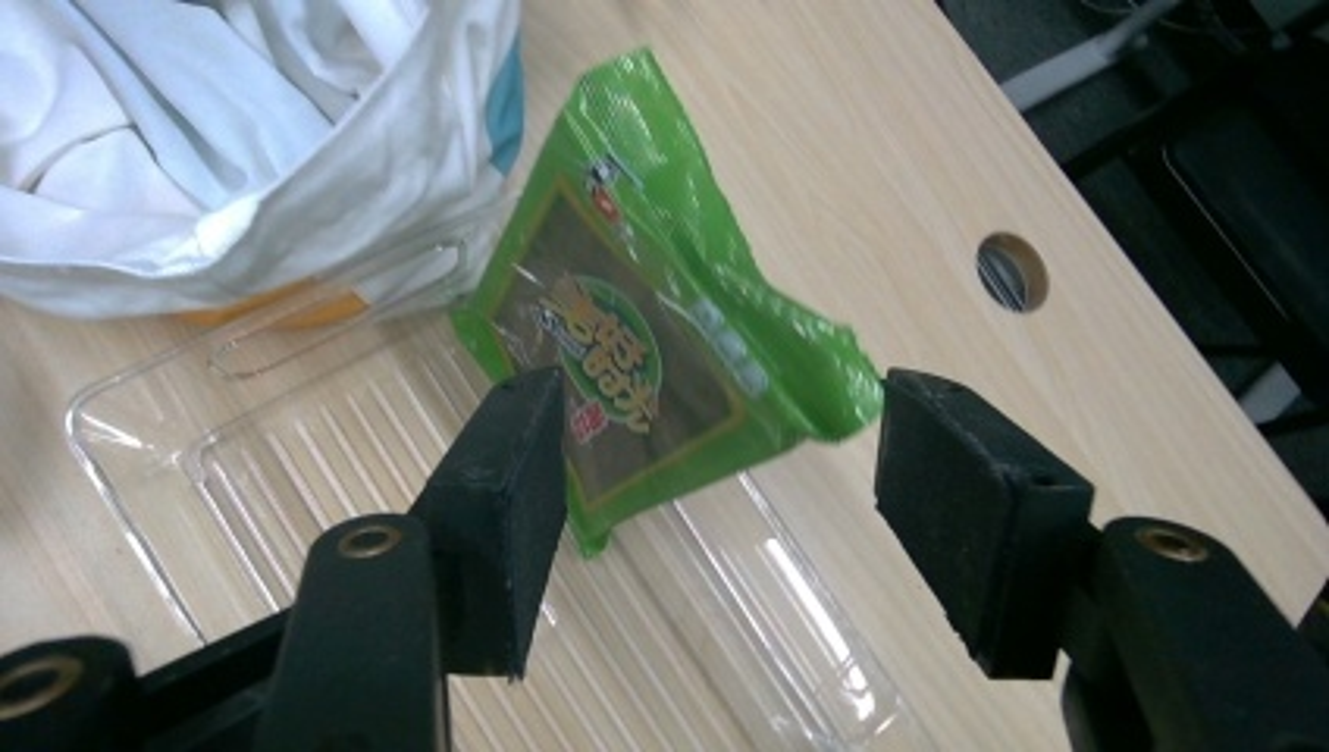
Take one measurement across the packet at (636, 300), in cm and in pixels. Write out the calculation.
Actual size ~ 10.6 cm
Edge pixels: (545, 141), (735, 472)
Size in the image = sqrt((735 - 545)**2 + (472 - 141)**2) = 382 px
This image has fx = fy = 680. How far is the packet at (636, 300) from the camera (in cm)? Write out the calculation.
Distance = focal length * actual size / size in the image = 680 * 10.6 / 382 = 18.9 cm
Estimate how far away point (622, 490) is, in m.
0.232
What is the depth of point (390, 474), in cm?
26.8
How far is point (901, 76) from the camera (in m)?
0.401
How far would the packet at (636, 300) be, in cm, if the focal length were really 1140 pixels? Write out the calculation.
Distance = focal length * actual size / size in the image = 1140 * 10.6 / 382 = 31.6 cm
